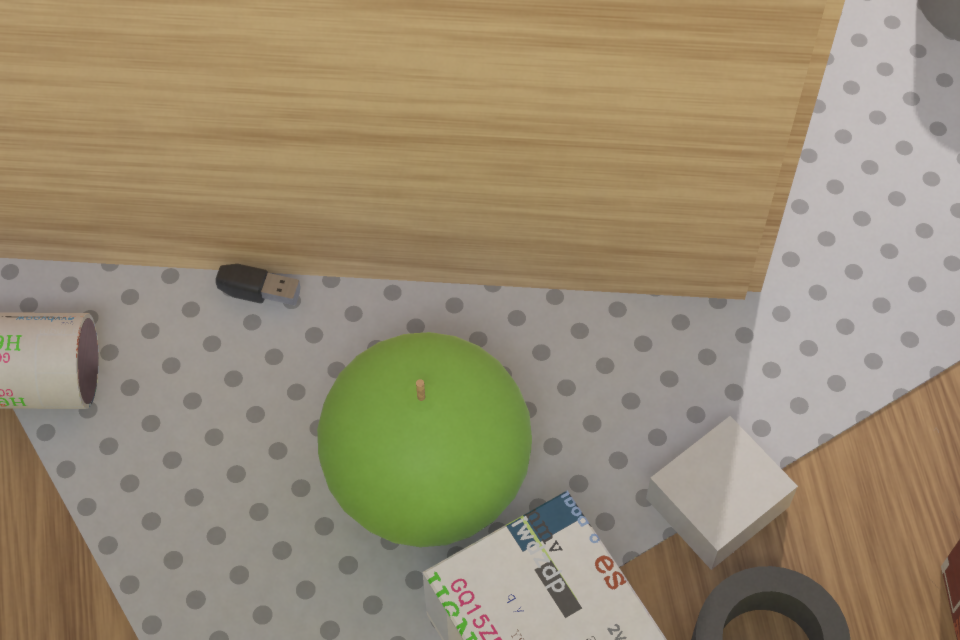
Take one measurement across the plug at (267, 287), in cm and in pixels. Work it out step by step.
Real size ≈ 3.0 cm
Edges: (216, 276), (298, 294)
Size in the image = √((298 − 216)² + (294 − 276)²) = 84 px
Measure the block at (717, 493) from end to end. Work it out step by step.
Real size ≈ 3.9 cm
Edges: (676, 531), (763, 452)
Size in the image = √((763 − 676)² + (531 − 452)²) = 118 px
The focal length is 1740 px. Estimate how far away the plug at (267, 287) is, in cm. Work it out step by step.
Depth = focal length × real size / size in the image = 1740 × 3.0 / 84 = 62.1 cm
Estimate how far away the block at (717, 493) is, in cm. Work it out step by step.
Depth = focal length × real size / size in the image = 1740 × 3.9 / 118 = 57.5 cm
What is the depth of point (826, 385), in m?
0.609
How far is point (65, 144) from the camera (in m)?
0.563
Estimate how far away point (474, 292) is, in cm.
62.7
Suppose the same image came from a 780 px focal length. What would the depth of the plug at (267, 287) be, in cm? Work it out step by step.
Depth = focal length × real size / size in the image = 780 × 3.0 / 84 = 27.9 cm
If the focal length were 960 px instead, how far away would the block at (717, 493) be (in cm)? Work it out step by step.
Depth = focal length × real size / size in the image = 960 × 3.9 / 118 = 31.7 cm
